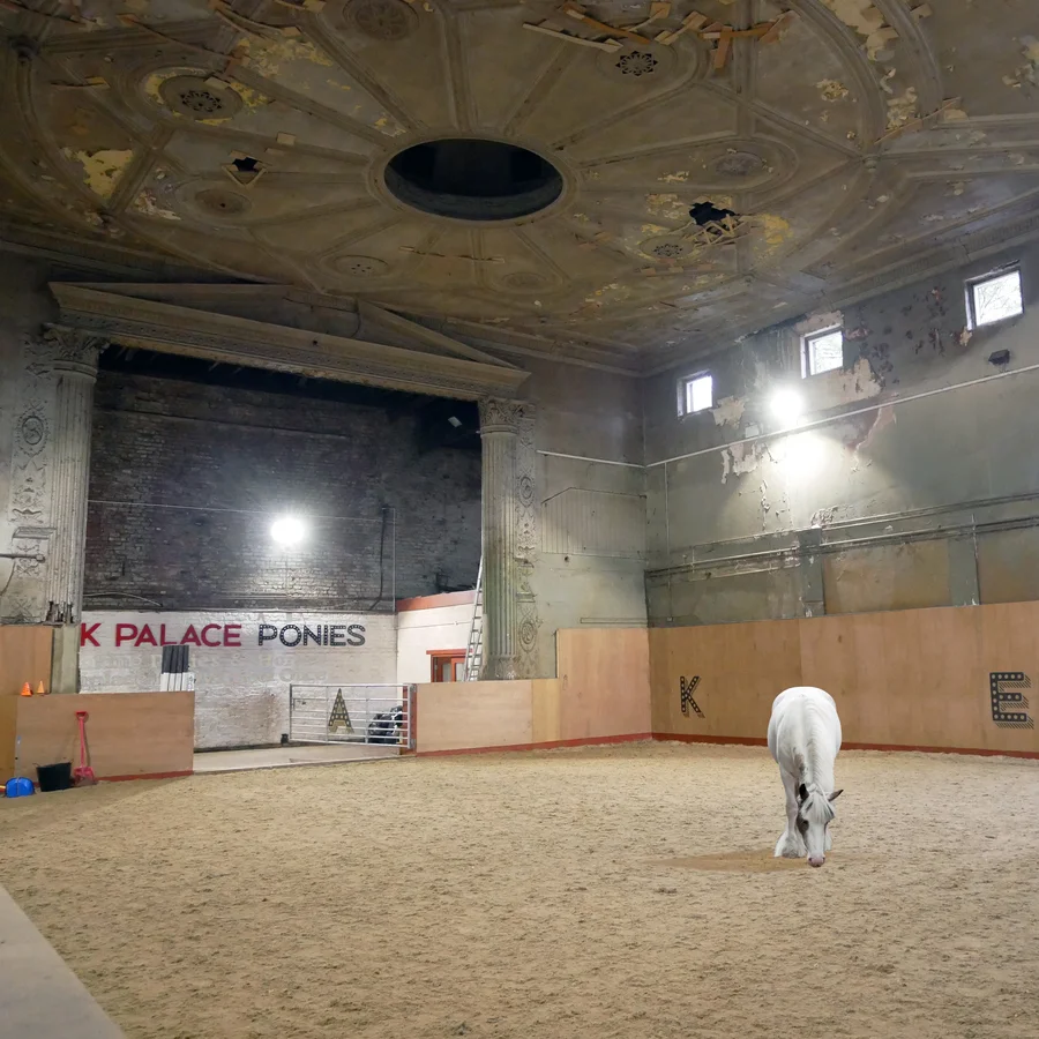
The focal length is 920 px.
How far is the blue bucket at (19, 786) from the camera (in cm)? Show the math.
Endpoints: (4, 788), (35, 788)
True size: about 31.0 cm
Size in pixels = 35 - 4 = 31 px
Depth = focal length * true size / size in pixels = 920 * 31.0 / 31 = 920.0 cm
